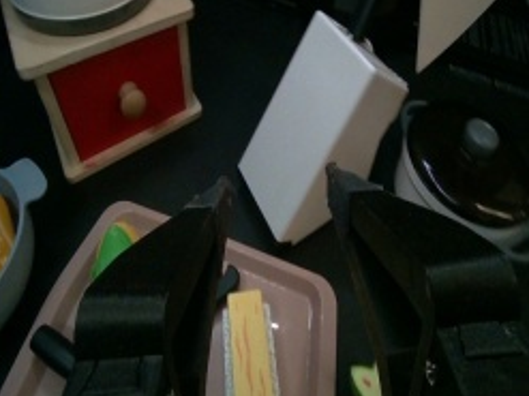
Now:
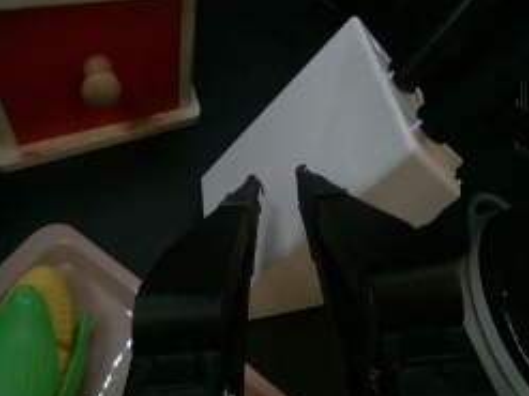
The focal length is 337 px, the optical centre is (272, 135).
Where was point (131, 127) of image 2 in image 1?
[155, 130]
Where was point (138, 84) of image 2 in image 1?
[155, 97]
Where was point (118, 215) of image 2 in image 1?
[157, 190]
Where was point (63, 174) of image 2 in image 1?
[113, 174]
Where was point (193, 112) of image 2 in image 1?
[196, 109]
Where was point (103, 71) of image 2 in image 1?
[133, 91]
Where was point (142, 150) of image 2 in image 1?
[165, 145]
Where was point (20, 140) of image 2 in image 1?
[81, 157]
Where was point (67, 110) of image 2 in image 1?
[110, 127]
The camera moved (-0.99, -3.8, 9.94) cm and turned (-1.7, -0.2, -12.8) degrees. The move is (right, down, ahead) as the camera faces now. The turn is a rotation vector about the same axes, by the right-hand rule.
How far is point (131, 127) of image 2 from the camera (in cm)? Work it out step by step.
Same point in image 1: (155, 130)
Lens distortion: small
Corrected for the turn = (155, 130) rotated by (1.7, 0.2, 12.8) degrees = (161, 94)
Disparity in y = 94 - 127 = -33 px
Pixels from centre = 94 - 135 = -41 px
Depth = (focal length * move down - pixels from centre * move ahead) / disparity = (337 * (-3.8) - (-41) * 9.94) / (-33) = (-1280.6 - (-407.54)) / (-33) = -873.06 / (-33) = 26.5 cm
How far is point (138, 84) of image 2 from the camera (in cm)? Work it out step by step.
Same point in image 1: (155, 97)
Lens distortion: small, but non-square pixels can throw off triangulation
Estimated depth ≈ 25.1 cm
